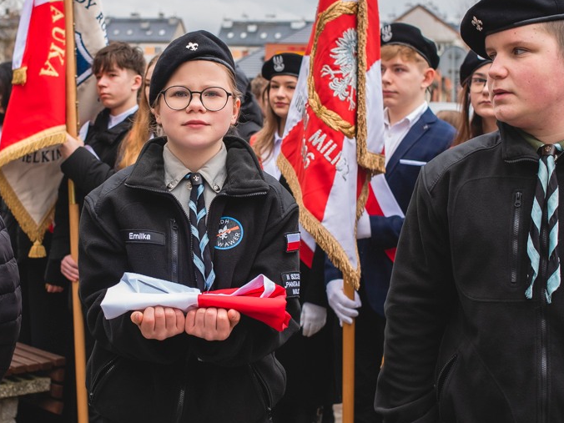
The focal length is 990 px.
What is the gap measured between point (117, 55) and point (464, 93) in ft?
5.80

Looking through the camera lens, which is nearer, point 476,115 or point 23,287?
point 476,115

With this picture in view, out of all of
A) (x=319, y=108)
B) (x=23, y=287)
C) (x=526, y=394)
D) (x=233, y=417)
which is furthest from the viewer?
(x=23, y=287)

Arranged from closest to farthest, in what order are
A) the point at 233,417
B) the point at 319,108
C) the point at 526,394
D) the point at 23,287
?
the point at 526,394 < the point at 233,417 < the point at 319,108 < the point at 23,287

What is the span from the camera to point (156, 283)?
2.62 metres

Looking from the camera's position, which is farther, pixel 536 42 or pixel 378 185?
pixel 378 185

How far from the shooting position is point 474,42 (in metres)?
2.68

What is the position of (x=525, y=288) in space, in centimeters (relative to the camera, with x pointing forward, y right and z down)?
(248, 59, 19)

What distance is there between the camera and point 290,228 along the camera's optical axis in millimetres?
3058

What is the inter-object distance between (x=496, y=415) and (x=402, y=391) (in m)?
0.26

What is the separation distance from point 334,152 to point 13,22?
30847 mm

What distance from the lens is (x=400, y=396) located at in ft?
8.77

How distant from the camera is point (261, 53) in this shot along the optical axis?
251ft

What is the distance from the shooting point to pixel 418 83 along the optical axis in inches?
195

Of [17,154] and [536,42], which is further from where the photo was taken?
[17,154]

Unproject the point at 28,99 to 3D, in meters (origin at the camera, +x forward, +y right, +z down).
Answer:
(5.09, -1.32, -0.58)

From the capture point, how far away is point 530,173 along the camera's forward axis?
2542 millimetres

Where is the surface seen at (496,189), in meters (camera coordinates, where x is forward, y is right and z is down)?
(2.57, 0.54, -0.05)

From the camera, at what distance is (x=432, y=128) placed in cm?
478

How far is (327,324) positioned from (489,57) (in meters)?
2.65

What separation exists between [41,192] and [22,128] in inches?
17.0

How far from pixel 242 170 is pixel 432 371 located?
81 cm

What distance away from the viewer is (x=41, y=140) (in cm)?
501
